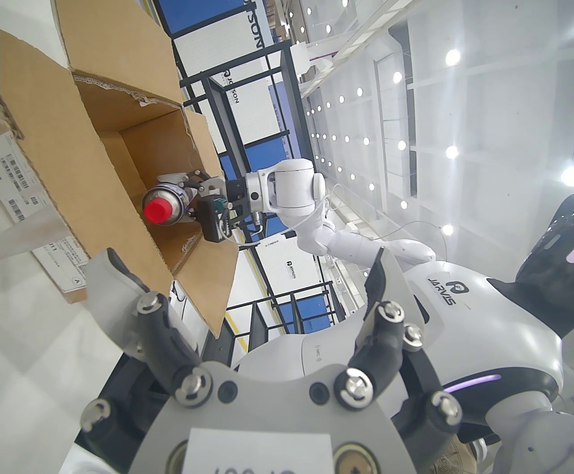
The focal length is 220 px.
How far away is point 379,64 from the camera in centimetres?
447.4

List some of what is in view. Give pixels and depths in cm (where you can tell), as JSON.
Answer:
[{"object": "box", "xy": [135, 147], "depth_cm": 46.7}, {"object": "spray can", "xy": [163, 206], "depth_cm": 31.1}, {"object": "white printed label", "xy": [26, 178]}]

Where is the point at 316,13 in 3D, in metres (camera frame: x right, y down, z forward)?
(0.917, -4.917, 4.315)

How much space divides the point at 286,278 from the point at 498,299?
11.306ft

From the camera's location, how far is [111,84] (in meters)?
0.239

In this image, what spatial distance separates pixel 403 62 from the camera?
4021mm

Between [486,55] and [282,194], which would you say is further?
[486,55]

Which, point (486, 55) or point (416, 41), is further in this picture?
point (416, 41)

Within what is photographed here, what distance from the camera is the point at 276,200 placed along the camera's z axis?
1.344 feet

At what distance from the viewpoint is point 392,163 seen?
5.083m

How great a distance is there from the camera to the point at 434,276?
0.410m

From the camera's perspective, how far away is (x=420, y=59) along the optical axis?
3726 millimetres

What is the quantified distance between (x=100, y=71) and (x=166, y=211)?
0.175 metres

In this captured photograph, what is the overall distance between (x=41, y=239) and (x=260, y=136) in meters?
2.998

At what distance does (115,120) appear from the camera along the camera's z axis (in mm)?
374

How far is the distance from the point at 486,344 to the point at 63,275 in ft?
1.941

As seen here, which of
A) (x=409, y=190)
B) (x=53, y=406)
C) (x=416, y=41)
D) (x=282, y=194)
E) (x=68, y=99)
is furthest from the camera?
(x=409, y=190)

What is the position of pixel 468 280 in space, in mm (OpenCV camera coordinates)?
(357, 73, 378)
